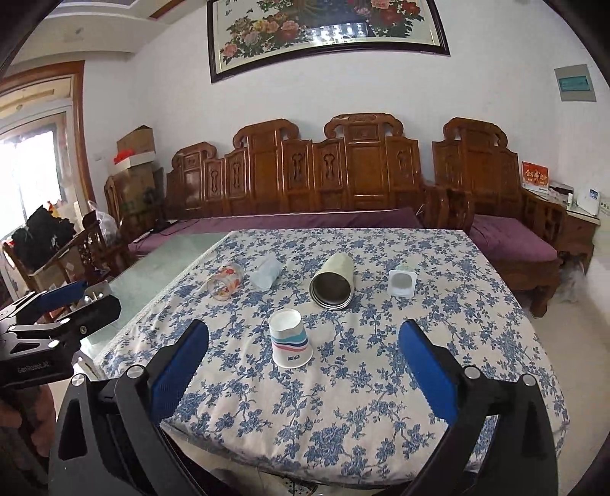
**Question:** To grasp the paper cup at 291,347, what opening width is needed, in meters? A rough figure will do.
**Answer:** 0.06m

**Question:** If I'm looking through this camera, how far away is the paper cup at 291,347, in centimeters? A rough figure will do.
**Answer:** 36cm

